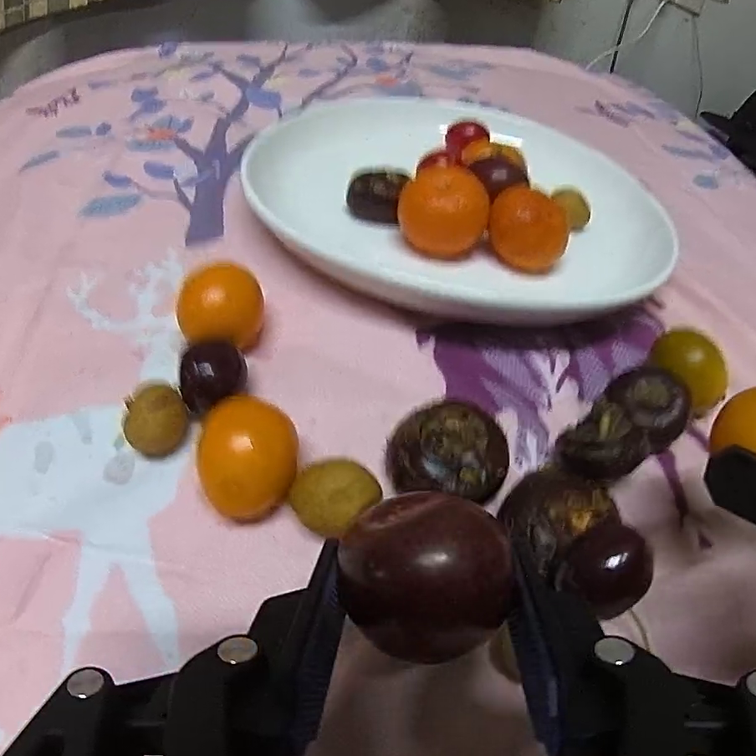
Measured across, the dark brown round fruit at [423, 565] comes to 1.4 in.
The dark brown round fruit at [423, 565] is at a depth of 3.7 in.
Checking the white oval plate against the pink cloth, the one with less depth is the pink cloth.
